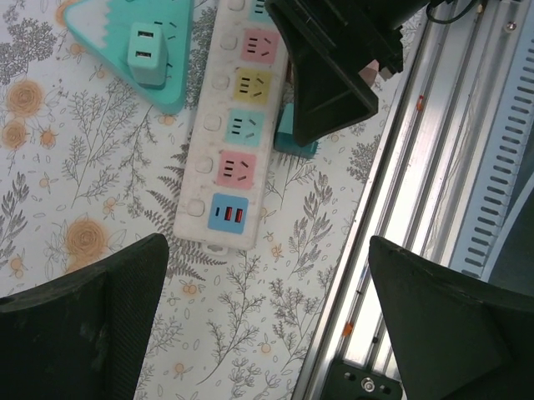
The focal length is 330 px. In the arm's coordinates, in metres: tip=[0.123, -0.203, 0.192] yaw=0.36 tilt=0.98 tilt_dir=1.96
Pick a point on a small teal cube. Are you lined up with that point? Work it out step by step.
Small teal cube: pixel (147, 46)
Where the gripper would land if lowered vertically: (276, 238)
Offset right in the picture ≈ -0.106 m
Offset up in the picture ≈ 0.162 m
Picture right, in the arm's axes = (cos(yaw), sin(yaw)) = (cos(0.36), sin(0.36)) = (0.936, 0.352)
Picture up, in the arm's axes = (-sin(yaw), cos(yaw)) = (-0.352, 0.936)
Move = offset right * picture right + offset up * picture up = -0.106 * (0.936, 0.352) + 0.162 * (-0.352, 0.936) = (-0.156, 0.114) m
Target = tip + move = (0.123, -0.203) + (-0.156, 0.114) = (-0.033, -0.089) m
Length of the move = sqrt((-0.156)^2 + 0.114^2) = 0.193 m
Lined up (within 0.02 m)? 0.193 >= 0.02, so no
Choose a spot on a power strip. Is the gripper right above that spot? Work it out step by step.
Power strip: pixel (221, 195)
Where the gripper would land if lowered vertically: (276, 238)
Offset right in the picture ≈ -0.051 m
Offset up in the picture ≈ 0.041 m
Picture right, in the arm's axes = (cos(yaw), sin(yaw)) = (cos(0.36), sin(0.36)) = (0.936, 0.352)
Picture up, in the arm's axes = (-sin(yaw), cos(yaw)) = (-0.352, 0.936)
Move = offset right * picture right + offset up * picture up = -0.051 * (0.936, 0.352) + 0.041 * (-0.352, 0.936) = (-0.062, 0.020) m
Target = tip + move = (0.123, -0.203) + (-0.062, 0.020) = (0.061, -0.183) m
Length of the move = sqrt((-0.062)^2 + 0.020^2) = 0.065 m
Lined up (within 0.02 m)? 0.065 >= 0.02, so no
